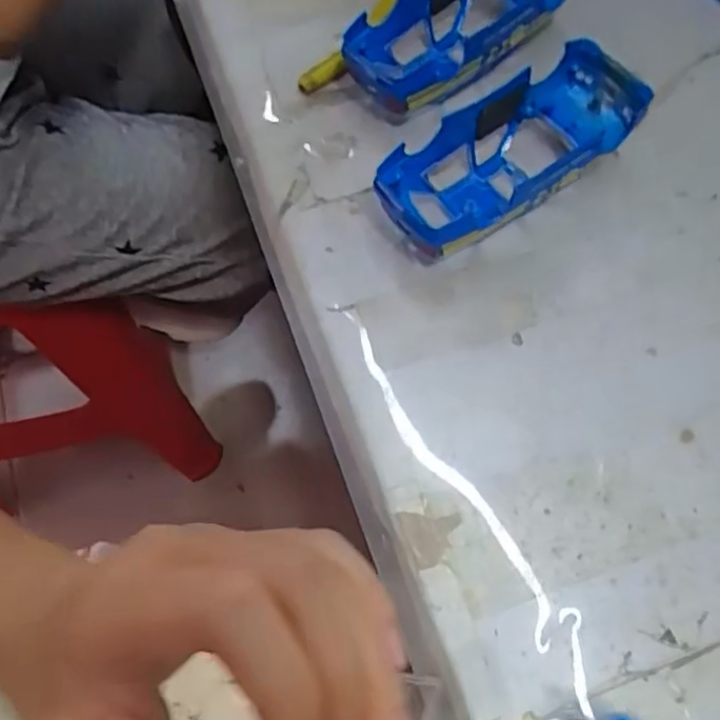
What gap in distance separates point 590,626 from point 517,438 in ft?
0.27

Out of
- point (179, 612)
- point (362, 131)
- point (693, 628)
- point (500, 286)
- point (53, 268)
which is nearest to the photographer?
point (179, 612)

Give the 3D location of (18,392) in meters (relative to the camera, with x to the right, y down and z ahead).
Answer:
(-0.593, 0.060, 1.216)

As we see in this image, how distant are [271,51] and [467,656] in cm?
34.0

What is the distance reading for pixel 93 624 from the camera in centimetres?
14.0

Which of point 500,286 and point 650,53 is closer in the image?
point 500,286

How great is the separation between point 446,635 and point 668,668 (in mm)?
82

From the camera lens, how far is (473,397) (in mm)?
301

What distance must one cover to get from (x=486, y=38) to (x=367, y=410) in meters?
0.20

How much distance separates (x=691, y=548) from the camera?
262 millimetres

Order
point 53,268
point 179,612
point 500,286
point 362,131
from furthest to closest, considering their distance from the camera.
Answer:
point 53,268 > point 362,131 > point 500,286 > point 179,612

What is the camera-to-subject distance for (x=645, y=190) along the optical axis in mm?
350

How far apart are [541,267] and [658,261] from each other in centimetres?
5.4

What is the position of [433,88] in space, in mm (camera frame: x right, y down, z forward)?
(37, -133, 363)

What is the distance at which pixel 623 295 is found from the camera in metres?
0.32

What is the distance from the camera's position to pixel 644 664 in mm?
241

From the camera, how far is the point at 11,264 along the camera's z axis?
0.61m

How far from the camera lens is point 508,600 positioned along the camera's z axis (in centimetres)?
25.6

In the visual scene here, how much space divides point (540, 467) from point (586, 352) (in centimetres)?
6.0

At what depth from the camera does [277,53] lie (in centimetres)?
41.1

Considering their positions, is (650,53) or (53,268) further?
(53,268)

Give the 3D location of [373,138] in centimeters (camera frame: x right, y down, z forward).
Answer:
(0.7, -11.3, 37.6)

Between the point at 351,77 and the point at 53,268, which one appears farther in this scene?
the point at 53,268
